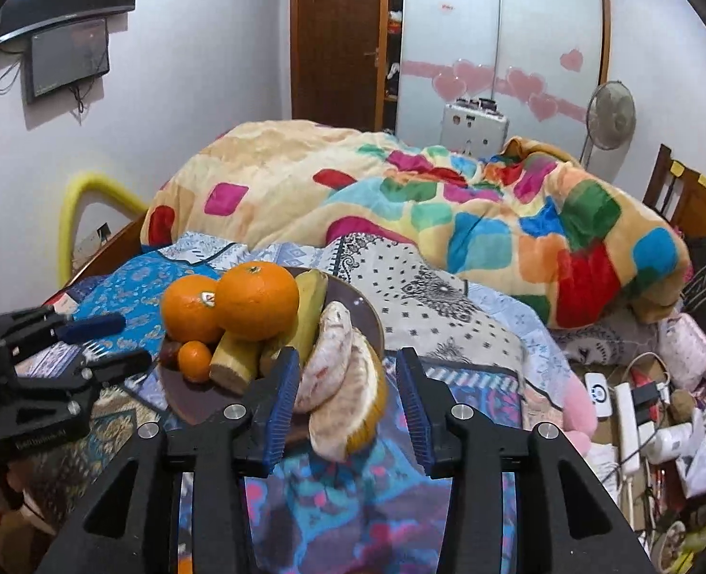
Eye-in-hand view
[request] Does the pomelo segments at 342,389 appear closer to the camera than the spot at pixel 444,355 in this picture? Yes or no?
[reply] yes
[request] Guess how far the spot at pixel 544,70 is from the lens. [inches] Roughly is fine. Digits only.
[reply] 47
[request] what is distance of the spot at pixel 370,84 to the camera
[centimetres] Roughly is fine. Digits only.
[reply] 206
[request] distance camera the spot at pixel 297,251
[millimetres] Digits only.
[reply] 448
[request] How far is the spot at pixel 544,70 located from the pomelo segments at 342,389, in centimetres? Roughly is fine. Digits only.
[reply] 214
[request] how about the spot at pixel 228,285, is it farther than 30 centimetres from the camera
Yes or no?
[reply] no
